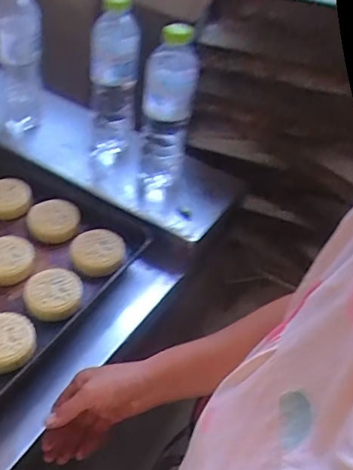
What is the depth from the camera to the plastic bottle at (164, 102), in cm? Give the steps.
Edges: (180, 22), (149, 201)
Actual size parallel to the image plane ≈ 25.9 cm
Size in pixels = sqrt((180 - 149)^2 + (201 - 22)^2) = 182 px
Focal length ≈ 510 px
Distance from the camera = focal length * actual size / size in pixels = 510 * 25.9 / 182 = 72.6 cm
